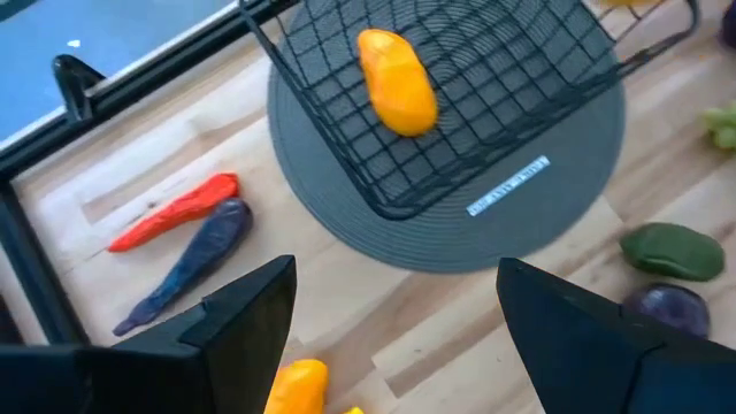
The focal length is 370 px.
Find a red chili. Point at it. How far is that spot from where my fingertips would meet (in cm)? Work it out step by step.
Where the fingertips would meet: at (405, 275), depth ≈ 11.0 cm
Red chili: at (196, 205), depth ≈ 35.9 cm
Forward = object depth - fingertip depth = 35.9 - 11.0 = 24.9 cm
Right of the fingertips ≈ -17.9 cm
Down from the fingertips ≈ -2.4 cm
Total distance = sqrt(forward^2 + right^2 + down^2) = sqrt(24.9^2 + (-17.9)^2 + (-2.4)^2) = 30.8 cm
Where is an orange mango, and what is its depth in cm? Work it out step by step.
Location: (397, 79)
Edges: (377, 29), (416, 134)
Apparent span = sqrt((416 - 377)^2 + (134 - 29)^2) = 112 px
Physical span ≈ 10.8 cm
Depth = focal length * physical span / apparent span = 370 * 10.8 / 112 = 35.7 cm
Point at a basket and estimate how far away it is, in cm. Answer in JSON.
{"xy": [518, 56], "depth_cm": 39.7}
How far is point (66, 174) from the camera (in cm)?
39.2
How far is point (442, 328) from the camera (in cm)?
35.2
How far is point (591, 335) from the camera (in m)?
0.069
